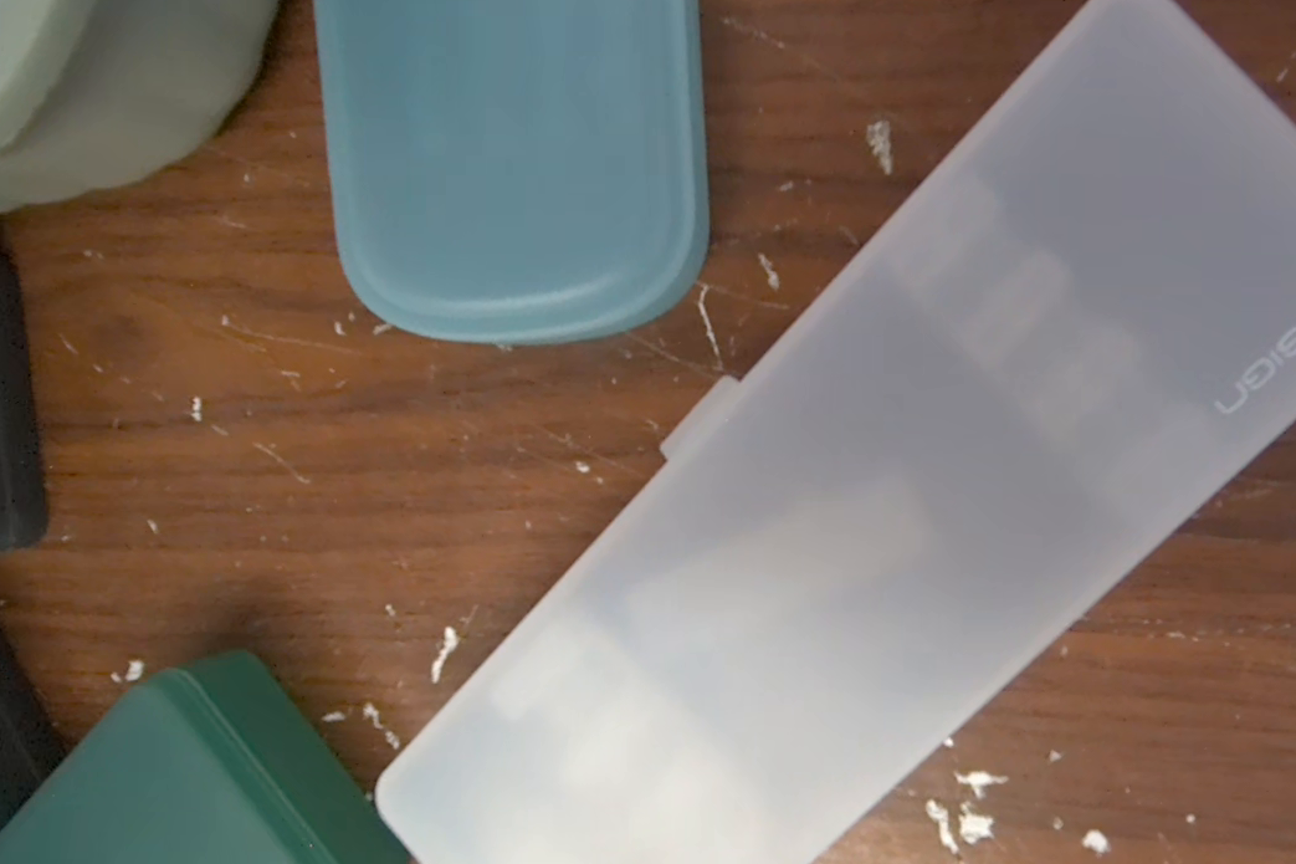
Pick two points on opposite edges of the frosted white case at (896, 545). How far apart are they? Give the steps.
Physical span ≈ 6.8 cm
Edge pixels: (737, 385), (1020, 671)
Span in pixels = sqrt((1020 - 737)^2 + (671 - 385)^2) = 402 px
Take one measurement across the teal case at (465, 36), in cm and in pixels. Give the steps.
Physical span ≈ 7.7 cm
Edge pixels: (319, 45), (697, 23)
Span in pixels = sqrt((697 - 319)^2 + (45 - 23)^2) = 379 px
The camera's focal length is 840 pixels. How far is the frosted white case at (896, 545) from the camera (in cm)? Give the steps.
Distance = focal length * physical span / span in pixels = 840 * 6.8 / 402 = 14.2 cm
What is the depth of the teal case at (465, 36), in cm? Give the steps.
Distance = focal length * physical span / span in pixels = 840 * 7.7 / 379 = 17.1 cm
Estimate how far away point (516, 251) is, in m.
0.164
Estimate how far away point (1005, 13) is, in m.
0.163
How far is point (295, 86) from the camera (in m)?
0.190
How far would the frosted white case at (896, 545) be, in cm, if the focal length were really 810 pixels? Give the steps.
Distance = focal length * physical span / span in pixels = 810 * 6.8 / 402 = 13.7 cm
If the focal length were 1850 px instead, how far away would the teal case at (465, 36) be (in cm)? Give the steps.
Distance = focal length * physical span / span in pixels = 1850 * 7.7 / 379 = 37.6 cm
